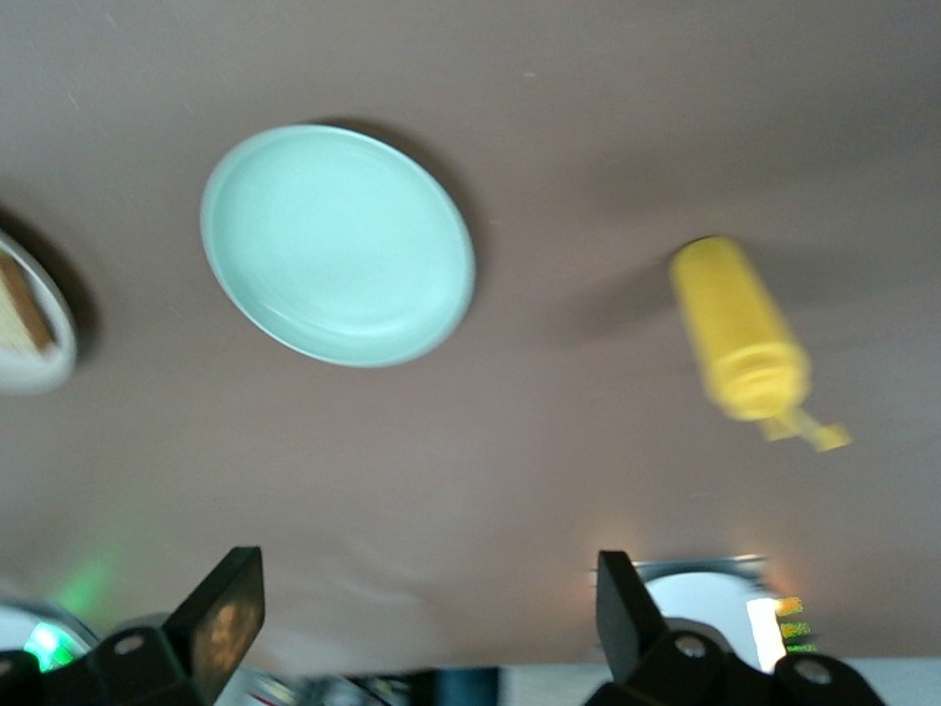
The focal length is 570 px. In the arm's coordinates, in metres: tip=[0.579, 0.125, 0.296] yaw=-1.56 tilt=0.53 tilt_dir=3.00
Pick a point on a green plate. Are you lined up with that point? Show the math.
Green plate: pixel (338, 246)
Spot straight below the gripper: (492, 186)
Gap right in the picture ≈ -0.118 m
Gap up in the picture ≈ -0.050 m
Picture right, in the arm's axes = (cos(yaw), sin(yaw)) = (cos(-1.56), sin(-1.56)) = (0.011, -1.000)
Picture up, in the arm's axes = (-sin(yaw), cos(yaw)) = (1.000, 0.011)
Move = gap right × picture right + gap up × picture up = -0.118 × (0.011, -1.000) + (-0.050) × (1.000, 0.011) = (-0.051, 0.117) m
Target = tip + move = (0.579, 0.125) + (-0.051, 0.117) = (0.528, 0.242) m
Distance to move = √((-0.051)² + 0.117²) = 0.128 m
Lined up (within 0.02 m)? 0.128 ≥ 0.02, so no
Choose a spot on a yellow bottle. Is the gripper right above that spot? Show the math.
Yellow bottle: pixel (753, 361)
Spot straight below the gripper: (492, 186)
Gap right in the picture ≈ 0.148 m
Gap up in the picture ≈ -0.037 m
Picture right, in the arm's axes = (cos(yaw), sin(yaw)) = (cos(-1.56), sin(-1.56)) = (0.011, -1.000)
Picture up, in the arm's axes = (-sin(yaw), cos(yaw)) = (1.000, 0.011)
Move = gap right × picture right + gap up × picture up = 0.148 × (0.011, -1.000) + (-0.037) × (1.000, 0.011) = (-0.035, -0.148) m
Target = tip + move = (0.579, 0.125) + (-0.035, -0.148) = (0.544, -0.023) m
Distance to move = √((-0.035)² + (-0.148)²) = 0.152 m
Lined up (within 0.02 m)? 0.152 ≥ 0.02, so no
